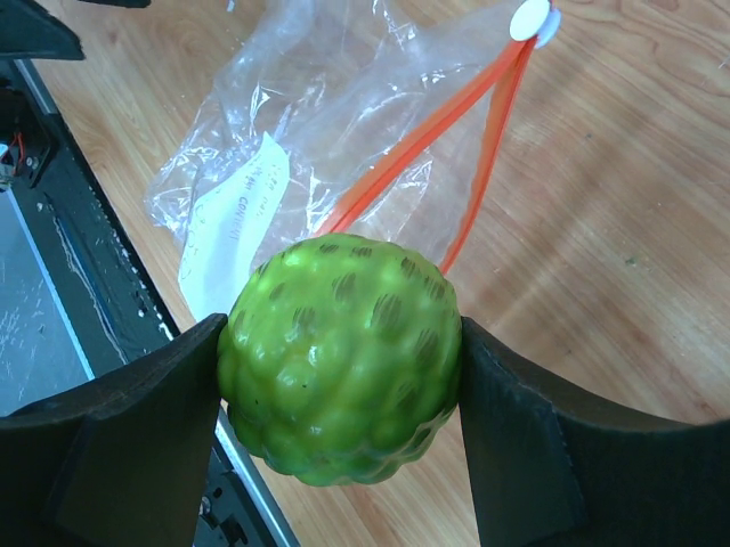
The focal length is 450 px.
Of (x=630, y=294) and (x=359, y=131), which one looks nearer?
(x=630, y=294)

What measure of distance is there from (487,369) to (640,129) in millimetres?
177

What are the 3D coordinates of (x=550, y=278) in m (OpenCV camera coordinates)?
(0.099, 0.004, 0.232)

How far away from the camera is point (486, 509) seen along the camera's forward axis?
107 mm

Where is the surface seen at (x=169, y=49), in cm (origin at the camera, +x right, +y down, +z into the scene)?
(-17.7, -20.4, 40.5)

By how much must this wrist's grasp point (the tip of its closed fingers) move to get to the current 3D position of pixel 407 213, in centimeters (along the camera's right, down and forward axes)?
(3.5, -5.5, 12.7)

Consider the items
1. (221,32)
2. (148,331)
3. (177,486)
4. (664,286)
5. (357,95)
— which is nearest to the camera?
(177,486)

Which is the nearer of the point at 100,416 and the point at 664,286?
the point at 100,416

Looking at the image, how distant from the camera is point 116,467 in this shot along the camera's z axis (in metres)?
0.08

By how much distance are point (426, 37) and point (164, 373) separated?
258 millimetres

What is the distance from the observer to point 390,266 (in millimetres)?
117

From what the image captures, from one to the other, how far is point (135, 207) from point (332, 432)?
15.57 inches

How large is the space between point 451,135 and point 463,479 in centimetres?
20.0

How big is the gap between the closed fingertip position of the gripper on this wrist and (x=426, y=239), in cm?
13.4

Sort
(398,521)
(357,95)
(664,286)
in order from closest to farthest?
(664,286)
(398,521)
(357,95)

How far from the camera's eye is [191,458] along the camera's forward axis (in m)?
0.11

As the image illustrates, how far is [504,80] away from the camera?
181mm

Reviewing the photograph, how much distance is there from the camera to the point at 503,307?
0.802ft

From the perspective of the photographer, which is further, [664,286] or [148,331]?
[148,331]

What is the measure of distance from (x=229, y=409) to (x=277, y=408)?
0.02 meters

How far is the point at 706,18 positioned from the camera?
7.96 inches

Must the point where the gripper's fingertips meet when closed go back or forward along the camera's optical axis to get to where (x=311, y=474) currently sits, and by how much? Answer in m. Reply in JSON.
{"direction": "back", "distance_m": 0.039}

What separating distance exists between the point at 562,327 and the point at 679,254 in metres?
0.06

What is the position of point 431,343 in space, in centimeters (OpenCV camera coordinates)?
(1.7, 1.8, 11.0)

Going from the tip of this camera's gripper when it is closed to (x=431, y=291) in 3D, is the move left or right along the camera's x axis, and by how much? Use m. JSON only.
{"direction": "right", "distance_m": 0.025}

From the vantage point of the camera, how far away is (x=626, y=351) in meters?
0.21

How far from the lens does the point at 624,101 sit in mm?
218
